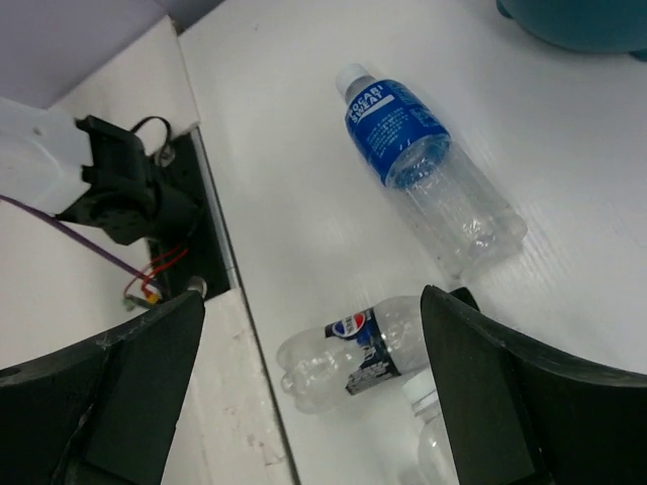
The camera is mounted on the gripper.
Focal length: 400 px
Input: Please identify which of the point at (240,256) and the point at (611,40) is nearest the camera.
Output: The point at (611,40) is closer.
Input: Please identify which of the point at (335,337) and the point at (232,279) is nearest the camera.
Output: The point at (335,337) is closer.
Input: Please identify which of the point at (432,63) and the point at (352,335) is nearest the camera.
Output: The point at (352,335) is closer.
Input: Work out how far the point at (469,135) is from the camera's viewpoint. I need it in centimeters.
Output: Somewhere near 34.2 cm.
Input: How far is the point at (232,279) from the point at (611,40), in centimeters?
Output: Roughly 36.8 cm in a straight line.
